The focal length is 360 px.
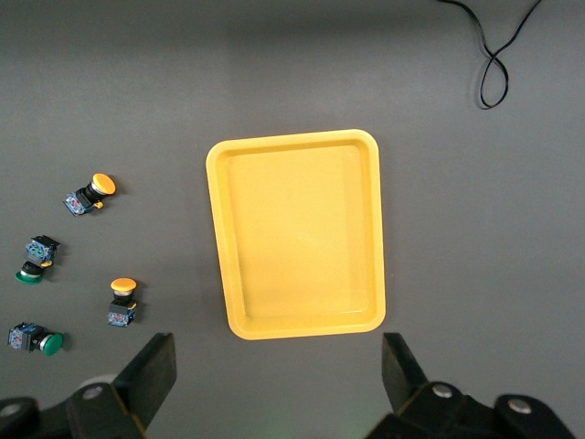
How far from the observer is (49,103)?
565mm

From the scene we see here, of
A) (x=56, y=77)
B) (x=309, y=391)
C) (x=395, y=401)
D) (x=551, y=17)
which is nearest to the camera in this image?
(x=395, y=401)

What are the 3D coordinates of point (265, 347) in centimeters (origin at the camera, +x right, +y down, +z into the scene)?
(-5.3, 22.8, 63.9)

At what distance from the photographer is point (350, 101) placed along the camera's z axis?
548mm

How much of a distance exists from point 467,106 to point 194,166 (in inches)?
17.41

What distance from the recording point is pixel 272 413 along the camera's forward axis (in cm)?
66.6

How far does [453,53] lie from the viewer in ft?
1.738

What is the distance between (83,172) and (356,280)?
494 mm

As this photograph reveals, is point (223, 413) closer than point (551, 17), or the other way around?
point (551, 17)

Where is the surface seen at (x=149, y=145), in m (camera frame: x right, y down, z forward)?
(-0.237, -0.122, 0.573)

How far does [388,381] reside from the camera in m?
0.140

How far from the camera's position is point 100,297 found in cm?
63.1

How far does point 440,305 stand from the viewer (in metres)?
0.611

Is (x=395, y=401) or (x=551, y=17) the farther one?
(x=551, y=17)

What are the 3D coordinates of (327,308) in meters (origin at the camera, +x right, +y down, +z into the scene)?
(0.057, 0.153, 0.616)

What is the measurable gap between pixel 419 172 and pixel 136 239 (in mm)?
486

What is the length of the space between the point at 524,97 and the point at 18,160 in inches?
32.32

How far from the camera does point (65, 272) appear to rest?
62.4 cm

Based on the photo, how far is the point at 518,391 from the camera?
25.19 inches

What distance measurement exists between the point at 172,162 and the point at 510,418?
56.9 centimetres

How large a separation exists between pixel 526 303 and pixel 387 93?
43.0 centimetres

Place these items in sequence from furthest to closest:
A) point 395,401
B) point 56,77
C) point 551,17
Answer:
point 56,77 → point 551,17 → point 395,401

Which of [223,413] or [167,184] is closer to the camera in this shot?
[167,184]
